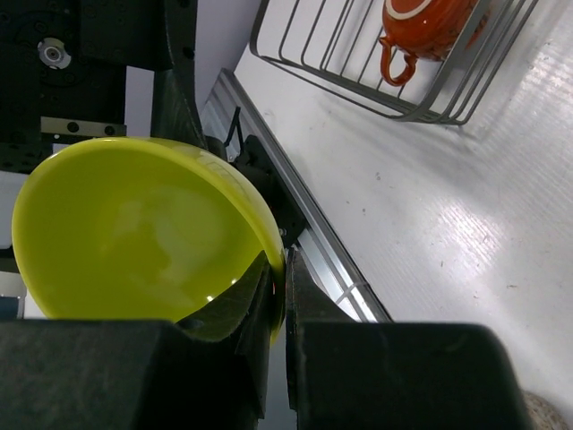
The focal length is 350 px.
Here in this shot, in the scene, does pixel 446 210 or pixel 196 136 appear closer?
pixel 196 136

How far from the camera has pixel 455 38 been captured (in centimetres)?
27.2

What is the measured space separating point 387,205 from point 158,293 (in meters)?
0.260

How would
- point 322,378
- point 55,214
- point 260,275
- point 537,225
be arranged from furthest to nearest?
point 537,225
point 55,214
point 260,275
point 322,378

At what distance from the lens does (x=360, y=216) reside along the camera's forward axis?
39.6 centimetres

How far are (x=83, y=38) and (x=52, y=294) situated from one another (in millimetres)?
135

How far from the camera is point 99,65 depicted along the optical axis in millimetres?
205

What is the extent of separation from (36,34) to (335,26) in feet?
1.179

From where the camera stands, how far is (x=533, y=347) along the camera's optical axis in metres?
0.260

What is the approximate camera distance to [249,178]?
18.93 inches

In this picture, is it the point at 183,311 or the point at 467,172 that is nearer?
the point at 183,311

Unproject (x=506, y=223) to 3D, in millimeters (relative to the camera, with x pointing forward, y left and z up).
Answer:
(281, -172, -8)

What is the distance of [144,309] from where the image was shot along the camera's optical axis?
0.567 feet

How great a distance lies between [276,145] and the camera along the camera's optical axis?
0.530m

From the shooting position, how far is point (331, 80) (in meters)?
0.430

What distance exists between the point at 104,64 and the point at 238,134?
0.382 metres

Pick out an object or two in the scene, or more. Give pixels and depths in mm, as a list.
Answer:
- red-orange mug [430,22]: 263 mm

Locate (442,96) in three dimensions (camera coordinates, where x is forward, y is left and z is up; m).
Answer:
(0.332, -0.142, 0.111)
